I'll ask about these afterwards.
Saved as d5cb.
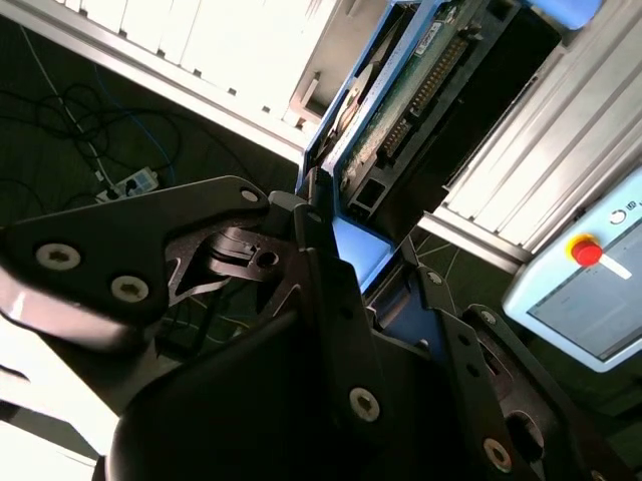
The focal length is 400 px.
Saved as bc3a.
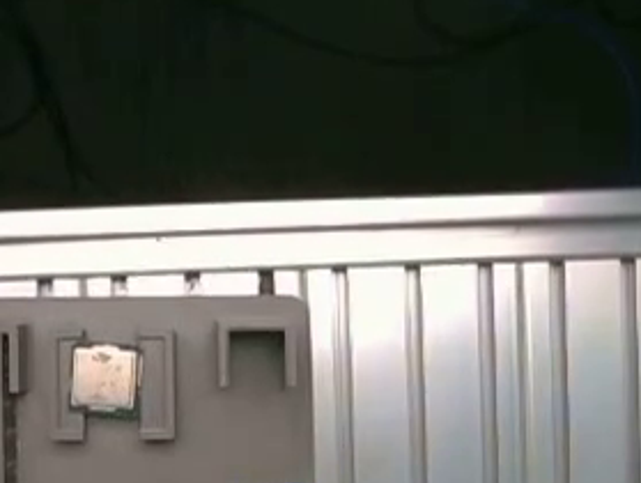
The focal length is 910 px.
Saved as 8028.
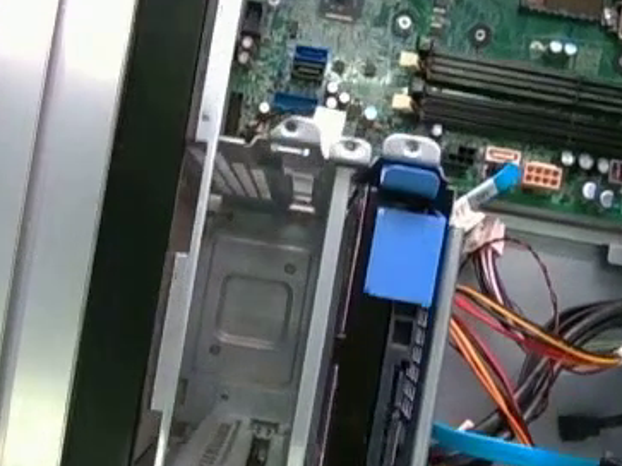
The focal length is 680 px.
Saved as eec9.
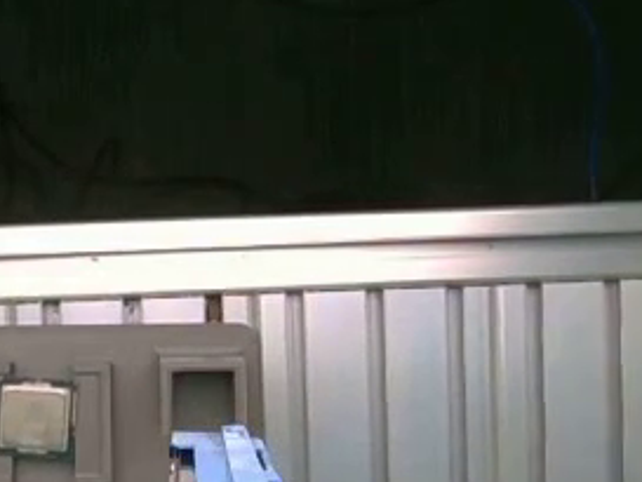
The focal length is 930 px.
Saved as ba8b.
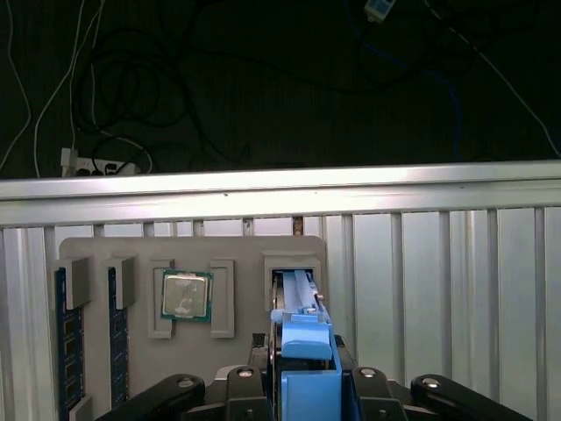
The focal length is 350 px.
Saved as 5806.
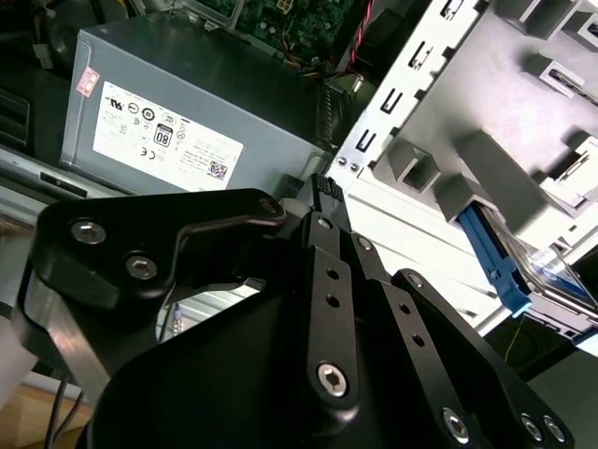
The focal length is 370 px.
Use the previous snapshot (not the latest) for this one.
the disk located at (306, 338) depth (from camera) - 0.129 m
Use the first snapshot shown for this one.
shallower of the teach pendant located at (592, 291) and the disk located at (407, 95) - the disk
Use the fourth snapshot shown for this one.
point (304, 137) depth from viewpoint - 1.321 m
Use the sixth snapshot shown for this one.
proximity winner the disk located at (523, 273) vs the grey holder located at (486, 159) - the disk
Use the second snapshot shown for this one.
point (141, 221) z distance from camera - 0.491 m
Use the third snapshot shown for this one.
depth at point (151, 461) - 0.186 m
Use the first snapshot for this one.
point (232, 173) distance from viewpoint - 1.357 m
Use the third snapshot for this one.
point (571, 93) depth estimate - 0.343 m
